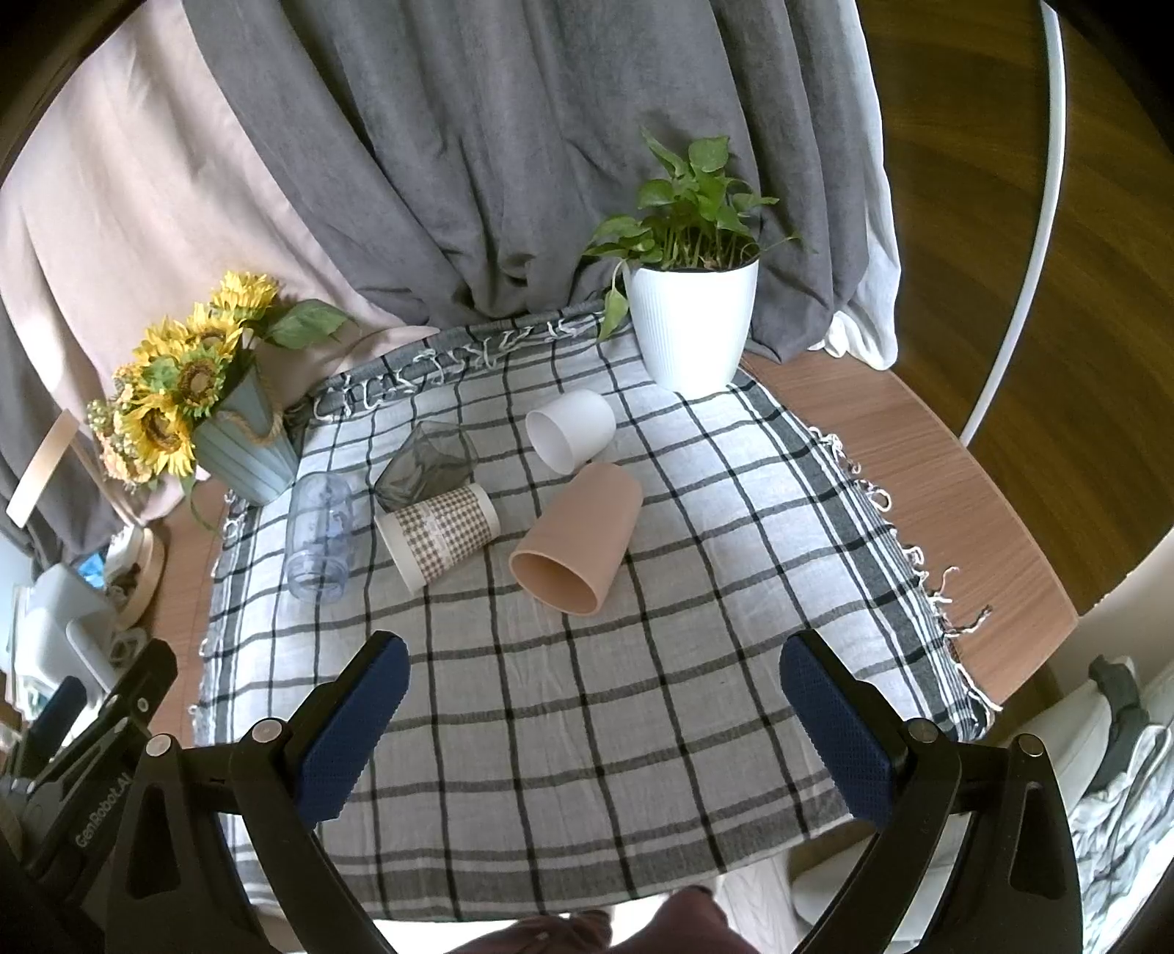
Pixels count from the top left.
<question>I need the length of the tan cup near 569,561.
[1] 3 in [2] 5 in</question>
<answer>[2]</answer>
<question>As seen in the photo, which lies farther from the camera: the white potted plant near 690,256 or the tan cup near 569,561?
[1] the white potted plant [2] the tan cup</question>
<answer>[1]</answer>
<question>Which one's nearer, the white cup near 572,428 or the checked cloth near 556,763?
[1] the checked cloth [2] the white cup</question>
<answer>[1]</answer>
